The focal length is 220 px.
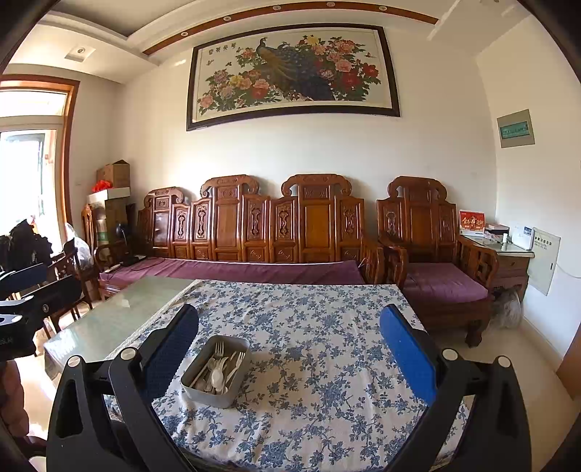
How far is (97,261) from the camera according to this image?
1.409 metres

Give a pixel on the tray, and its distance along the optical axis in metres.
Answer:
[203,393], 0.372 metres

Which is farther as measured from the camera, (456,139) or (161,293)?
(456,139)

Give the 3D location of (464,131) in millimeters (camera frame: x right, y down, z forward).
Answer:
(1510, -976, 1294)

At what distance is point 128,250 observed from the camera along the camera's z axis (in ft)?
5.610

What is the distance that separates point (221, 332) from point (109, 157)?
2.636 m

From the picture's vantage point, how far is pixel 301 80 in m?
1.435

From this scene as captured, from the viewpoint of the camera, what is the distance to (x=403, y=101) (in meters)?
1.352

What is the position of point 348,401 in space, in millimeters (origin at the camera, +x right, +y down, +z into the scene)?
(133, 349, 398)

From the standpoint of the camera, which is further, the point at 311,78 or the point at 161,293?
the point at 311,78

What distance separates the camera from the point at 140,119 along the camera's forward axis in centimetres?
172.1

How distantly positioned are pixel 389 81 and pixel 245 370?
6.732 ft

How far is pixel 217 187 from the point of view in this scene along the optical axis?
5.712 feet

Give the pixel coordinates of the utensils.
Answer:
(218, 370)

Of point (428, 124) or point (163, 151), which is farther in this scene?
point (163, 151)

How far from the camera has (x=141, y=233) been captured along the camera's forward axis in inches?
74.61

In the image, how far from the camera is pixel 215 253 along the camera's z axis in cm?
176.2

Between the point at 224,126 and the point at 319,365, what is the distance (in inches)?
72.40

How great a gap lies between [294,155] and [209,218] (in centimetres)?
85.6
